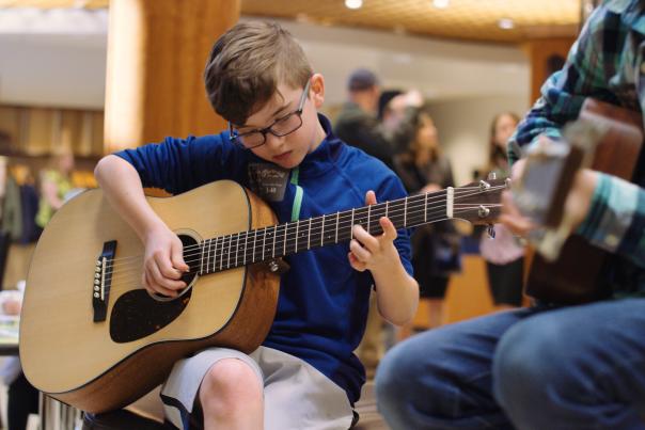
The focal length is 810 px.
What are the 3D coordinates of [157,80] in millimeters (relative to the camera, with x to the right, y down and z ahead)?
(-607, -495, 2986)

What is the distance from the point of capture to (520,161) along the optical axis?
127 cm

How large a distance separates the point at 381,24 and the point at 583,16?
21.5ft

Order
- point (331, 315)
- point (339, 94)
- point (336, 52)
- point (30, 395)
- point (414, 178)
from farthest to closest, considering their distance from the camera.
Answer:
point (339, 94)
point (336, 52)
point (414, 178)
point (30, 395)
point (331, 315)

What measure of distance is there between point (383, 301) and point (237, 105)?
562 mm

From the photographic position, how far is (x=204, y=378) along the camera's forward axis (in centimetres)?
164

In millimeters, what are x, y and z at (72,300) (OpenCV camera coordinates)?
(-650, 222, 2107)

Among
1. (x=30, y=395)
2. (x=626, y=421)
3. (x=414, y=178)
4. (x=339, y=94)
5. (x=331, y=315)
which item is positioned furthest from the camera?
(x=339, y=94)

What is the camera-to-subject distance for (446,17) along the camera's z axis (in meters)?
9.61

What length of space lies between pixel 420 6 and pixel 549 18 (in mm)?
1713

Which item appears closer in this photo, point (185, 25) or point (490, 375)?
point (490, 375)

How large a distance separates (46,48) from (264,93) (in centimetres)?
898

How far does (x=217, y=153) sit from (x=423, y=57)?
9.07 m

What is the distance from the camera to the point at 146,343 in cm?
185

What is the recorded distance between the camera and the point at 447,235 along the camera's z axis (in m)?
5.55

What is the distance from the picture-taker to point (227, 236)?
1868 mm

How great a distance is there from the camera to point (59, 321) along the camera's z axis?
2096 millimetres

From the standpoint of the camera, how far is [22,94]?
13.7 metres

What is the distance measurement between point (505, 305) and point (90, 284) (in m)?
4.93

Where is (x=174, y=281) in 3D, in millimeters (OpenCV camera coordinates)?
(-339, 152, 1863)

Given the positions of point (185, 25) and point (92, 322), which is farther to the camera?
point (185, 25)

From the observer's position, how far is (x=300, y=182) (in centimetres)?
200

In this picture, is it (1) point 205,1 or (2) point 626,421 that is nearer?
(2) point 626,421
